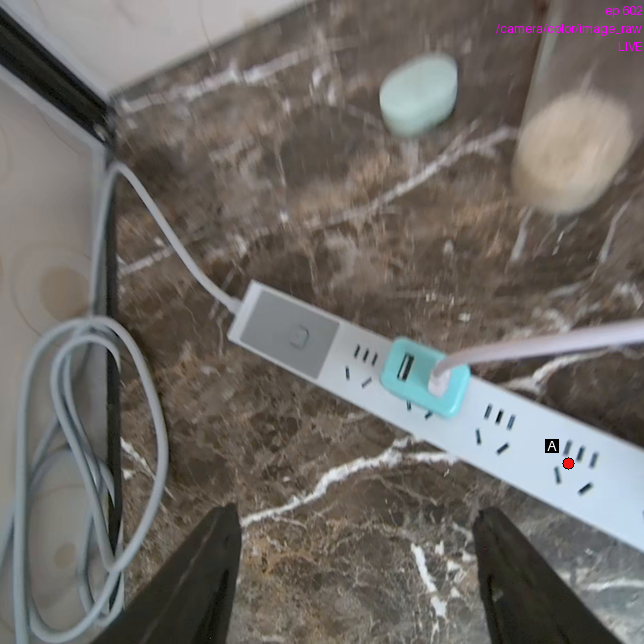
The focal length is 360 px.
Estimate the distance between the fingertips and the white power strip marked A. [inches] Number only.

6

